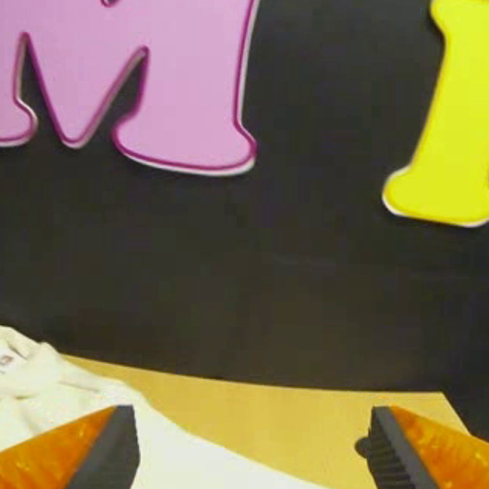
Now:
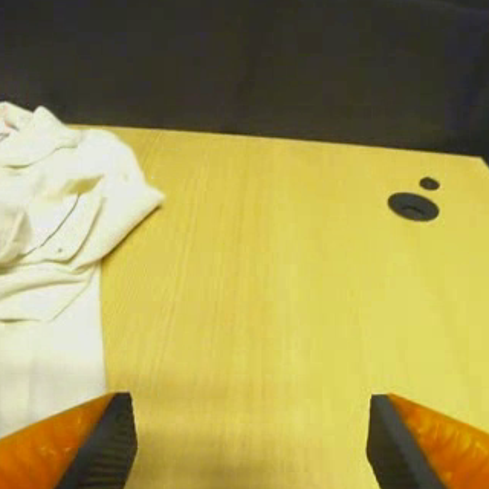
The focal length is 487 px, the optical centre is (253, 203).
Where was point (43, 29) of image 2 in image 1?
[51, 271]
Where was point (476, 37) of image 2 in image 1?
[444, 295]
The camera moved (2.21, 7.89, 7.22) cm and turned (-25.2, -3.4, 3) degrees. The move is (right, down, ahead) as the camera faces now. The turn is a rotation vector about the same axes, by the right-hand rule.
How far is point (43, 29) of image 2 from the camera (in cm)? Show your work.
Same point in image 1: (51, 271)
Lens distortion: too large to triangulate
Depth by eye ≈ 47.6 cm
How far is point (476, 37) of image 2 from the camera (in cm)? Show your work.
Same point in image 1: (444, 295)
Lens distortion: too large to triangulate
Depth by eye ≈ 48.3 cm
